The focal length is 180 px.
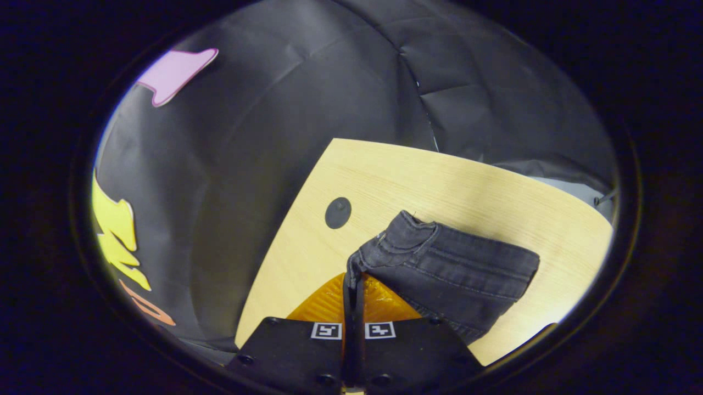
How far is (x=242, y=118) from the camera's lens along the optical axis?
0.243 meters

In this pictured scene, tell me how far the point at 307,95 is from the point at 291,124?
0.085 meters

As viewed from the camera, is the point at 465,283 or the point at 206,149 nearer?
the point at 465,283

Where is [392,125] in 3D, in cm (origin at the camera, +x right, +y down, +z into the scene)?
(11.3, -24.0, 44.0)

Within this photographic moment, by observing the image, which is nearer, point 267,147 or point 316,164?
point 267,147

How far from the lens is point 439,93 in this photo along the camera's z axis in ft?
1.573

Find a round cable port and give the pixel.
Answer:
[338,213]

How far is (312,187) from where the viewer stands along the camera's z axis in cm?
34.4

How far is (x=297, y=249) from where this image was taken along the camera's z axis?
0.964 ft

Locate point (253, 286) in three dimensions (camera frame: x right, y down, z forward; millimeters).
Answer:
(-257, 251, 356)

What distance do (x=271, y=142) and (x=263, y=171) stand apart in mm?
68

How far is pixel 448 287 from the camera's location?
11.4cm

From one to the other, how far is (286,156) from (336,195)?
0.509 feet

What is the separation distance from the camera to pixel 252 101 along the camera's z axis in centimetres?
24.1

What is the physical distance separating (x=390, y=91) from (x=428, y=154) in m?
0.334

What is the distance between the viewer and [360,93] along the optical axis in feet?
1.178

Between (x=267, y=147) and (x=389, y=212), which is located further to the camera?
(x=267, y=147)

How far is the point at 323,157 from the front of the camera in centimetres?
37.3
